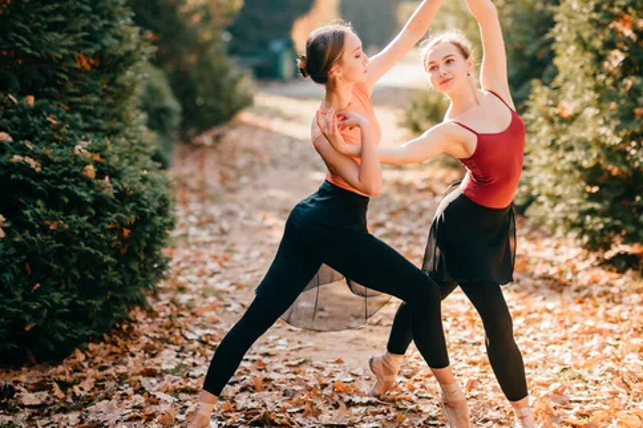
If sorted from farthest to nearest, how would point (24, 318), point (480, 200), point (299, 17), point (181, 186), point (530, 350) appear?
point (299, 17)
point (181, 186)
point (530, 350)
point (24, 318)
point (480, 200)

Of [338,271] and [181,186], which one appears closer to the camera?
[338,271]

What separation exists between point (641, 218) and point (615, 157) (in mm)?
599

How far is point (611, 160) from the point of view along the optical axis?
19.9 feet

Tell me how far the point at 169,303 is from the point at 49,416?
183cm

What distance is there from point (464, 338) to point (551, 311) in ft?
2.96

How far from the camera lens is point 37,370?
168 inches

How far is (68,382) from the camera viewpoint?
4196 mm

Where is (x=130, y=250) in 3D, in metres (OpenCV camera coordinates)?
(-1.32, 0.25, 4.64)

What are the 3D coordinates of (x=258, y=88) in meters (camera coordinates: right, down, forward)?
(-2.41, -4.79, 25.52)

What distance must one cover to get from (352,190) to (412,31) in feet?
3.31

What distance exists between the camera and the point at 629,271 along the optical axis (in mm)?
6115

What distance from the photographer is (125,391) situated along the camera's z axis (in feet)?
13.6

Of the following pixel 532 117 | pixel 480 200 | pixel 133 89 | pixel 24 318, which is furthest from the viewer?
pixel 532 117

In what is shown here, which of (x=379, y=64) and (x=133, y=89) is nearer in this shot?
(x=379, y=64)

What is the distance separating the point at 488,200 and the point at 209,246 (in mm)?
4732

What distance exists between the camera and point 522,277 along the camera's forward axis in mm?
6423

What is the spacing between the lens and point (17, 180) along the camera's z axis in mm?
4266

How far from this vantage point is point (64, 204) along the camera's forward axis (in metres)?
4.30

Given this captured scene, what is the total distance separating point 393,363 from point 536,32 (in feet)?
20.2

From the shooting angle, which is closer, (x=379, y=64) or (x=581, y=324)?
(x=379, y=64)

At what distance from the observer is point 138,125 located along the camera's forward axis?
5.91m

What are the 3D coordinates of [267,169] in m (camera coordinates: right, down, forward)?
(-0.98, -0.81, 12.18)
